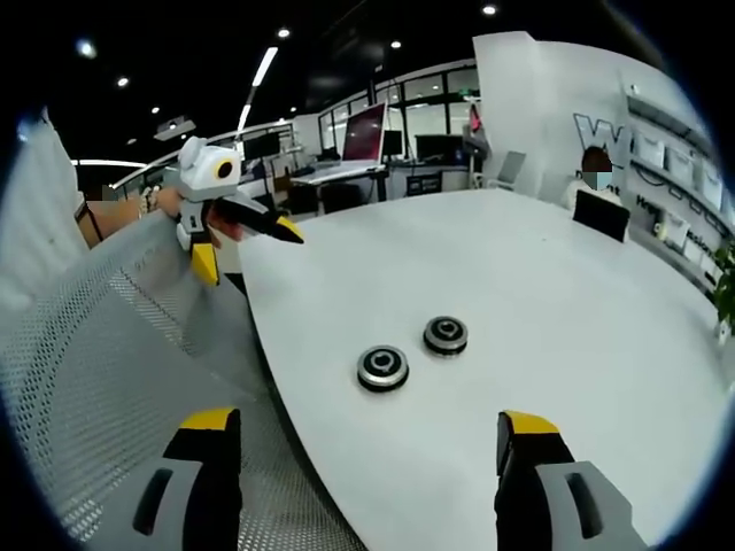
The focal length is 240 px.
width across the small round metal wheel seen at (381,364) (m)	0.04
the small round metal wheel seen at (381,364) depth value (m)	0.20
